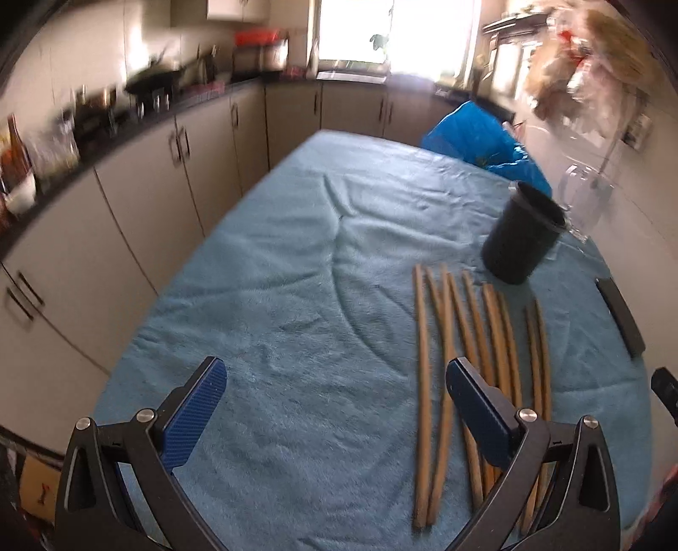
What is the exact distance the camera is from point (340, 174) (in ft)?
1.278

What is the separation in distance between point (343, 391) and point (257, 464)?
0.081m

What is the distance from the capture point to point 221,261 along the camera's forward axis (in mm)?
246

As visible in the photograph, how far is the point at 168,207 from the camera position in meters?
0.837

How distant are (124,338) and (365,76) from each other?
1.861 meters

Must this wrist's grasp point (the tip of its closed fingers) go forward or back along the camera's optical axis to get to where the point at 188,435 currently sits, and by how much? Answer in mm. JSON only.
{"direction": "back", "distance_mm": 61}

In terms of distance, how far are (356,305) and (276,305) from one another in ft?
0.229

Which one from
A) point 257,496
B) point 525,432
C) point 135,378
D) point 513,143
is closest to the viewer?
point 525,432

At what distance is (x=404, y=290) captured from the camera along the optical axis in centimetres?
24.3

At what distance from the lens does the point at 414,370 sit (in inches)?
7.53

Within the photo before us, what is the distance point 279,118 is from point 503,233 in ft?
5.050

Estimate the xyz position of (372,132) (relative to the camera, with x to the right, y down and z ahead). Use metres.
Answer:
(0.200, -0.859, 1.298)

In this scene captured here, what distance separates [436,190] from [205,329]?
38.7 centimetres

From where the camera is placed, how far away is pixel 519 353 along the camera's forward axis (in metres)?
0.203

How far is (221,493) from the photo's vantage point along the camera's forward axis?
116 millimetres

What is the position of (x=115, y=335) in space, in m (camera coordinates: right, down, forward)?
(-0.799, 0.186, 0.674)

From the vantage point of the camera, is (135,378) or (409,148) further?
(409,148)

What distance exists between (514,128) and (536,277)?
1.250 metres

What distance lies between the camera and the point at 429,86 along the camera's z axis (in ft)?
3.665

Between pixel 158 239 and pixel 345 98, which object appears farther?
pixel 345 98

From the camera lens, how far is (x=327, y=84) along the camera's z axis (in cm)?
112.8

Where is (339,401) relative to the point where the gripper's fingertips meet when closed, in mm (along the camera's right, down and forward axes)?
(2, 48, 41)

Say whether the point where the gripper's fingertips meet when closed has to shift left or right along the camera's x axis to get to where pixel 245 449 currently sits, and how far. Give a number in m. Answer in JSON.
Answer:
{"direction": "left", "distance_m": 0.060}

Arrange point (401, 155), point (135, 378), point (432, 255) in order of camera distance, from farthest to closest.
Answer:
point (401, 155)
point (432, 255)
point (135, 378)

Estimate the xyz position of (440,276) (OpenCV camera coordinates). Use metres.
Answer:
(0.109, -0.008, 0.259)

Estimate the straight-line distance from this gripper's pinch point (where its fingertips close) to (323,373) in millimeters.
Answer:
63

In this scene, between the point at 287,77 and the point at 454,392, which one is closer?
the point at 454,392
